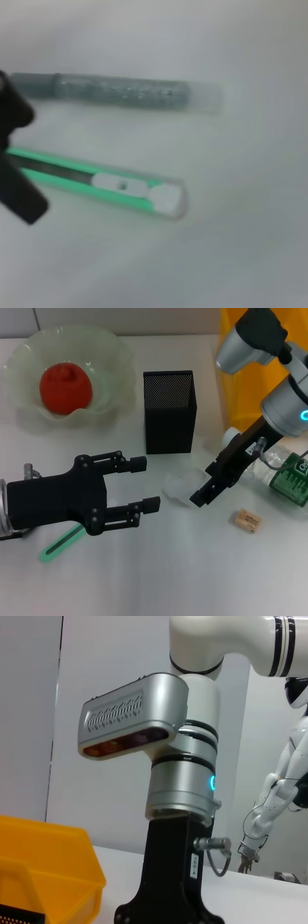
Prompt: How far back from the lens is the grey glue stick at (113, 93) (cm)? Answer in a sentence.
Response: The camera is 32 cm from the grey glue stick at (113, 93).

Prompt: Give me the range from the camera to point (167, 193). Give it in cm. Answer in a sentence.
Response: The camera is 27 cm from point (167, 193).

Prompt: Tell me the distance from the viewpoint to point (270, 216). Give it in cm. Tell me briefly.
Response: Somewhere near 26 cm.

Prompt: what depth is point (118, 293) at
Give it in cm. Tell me briefly.
Response: 27 cm or so.

